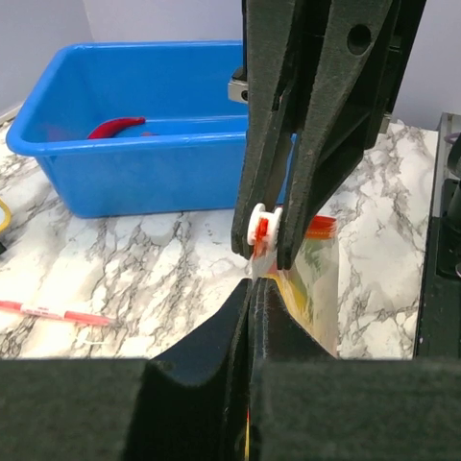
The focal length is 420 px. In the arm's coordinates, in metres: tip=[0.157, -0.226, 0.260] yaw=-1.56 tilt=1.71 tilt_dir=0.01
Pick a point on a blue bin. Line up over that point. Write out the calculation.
Blue bin: at (134, 173)
Spot straight below the gripper: (255, 287)
Gap right in the picture ≈ -0.148 m
Gap up in the picture ≈ 0.309 m
Picture right, in the arm's axes = (cos(yaw), sin(yaw)) = (cos(-1.56), sin(-1.56)) = (0.011, -1.000)
Picture up, in the arm's axes = (-sin(yaw), cos(yaw)) = (1.000, 0.011)
Move = gap right × picture right + gap up × picture up = -0.148 × (0.011, -1.000) + 0.309 × (1.000, 0.011) = (0.307, 0.151) m
Target = tip + move = (0.157, -0.226) + (0.307, 0.151) = (0.464, -0.075) m
Distance to move = √(0.307² + 0.151²) = 0.342 m
Lined up before the move (within 0.02 m)? 0.342 ≥ 0.02, so no
